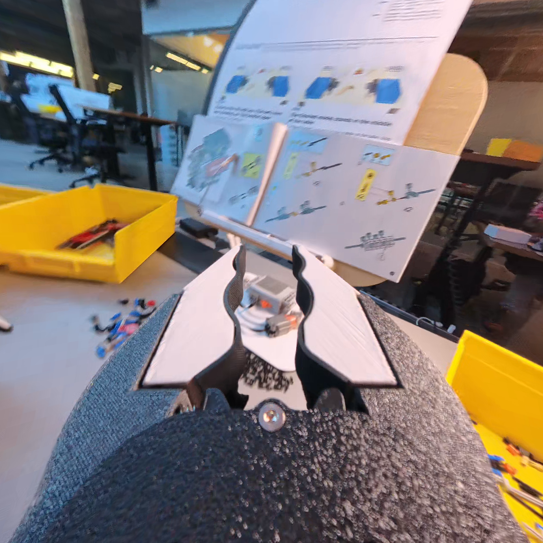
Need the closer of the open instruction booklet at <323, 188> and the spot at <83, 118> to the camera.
the open instruction booklet at <323, 188>
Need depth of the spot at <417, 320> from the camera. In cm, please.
about 143.9 cm
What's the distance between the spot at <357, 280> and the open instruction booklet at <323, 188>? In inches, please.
about 4.4 in
